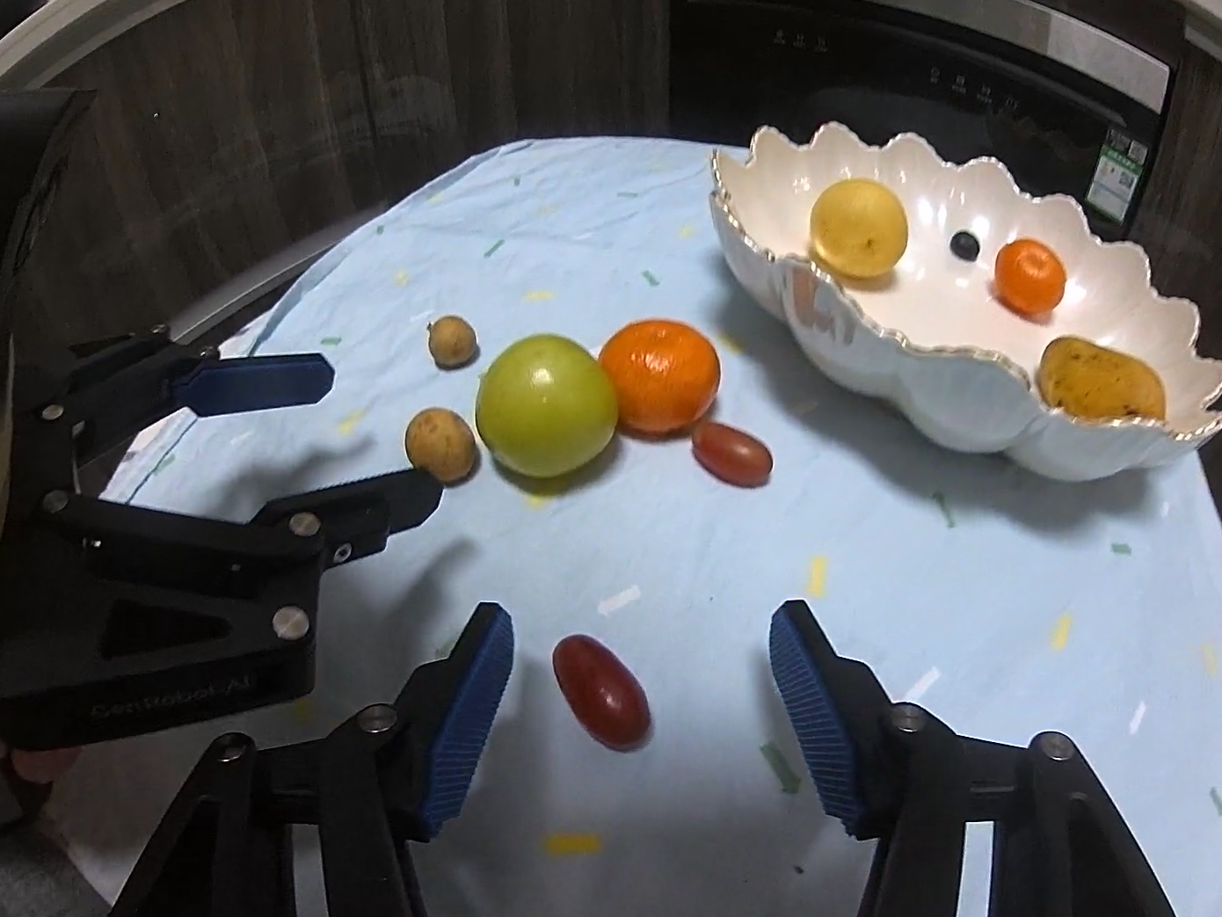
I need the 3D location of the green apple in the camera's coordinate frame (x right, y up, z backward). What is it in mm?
(-29, 20, -165)
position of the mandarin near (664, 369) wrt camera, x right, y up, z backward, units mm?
(8, 35, -187)
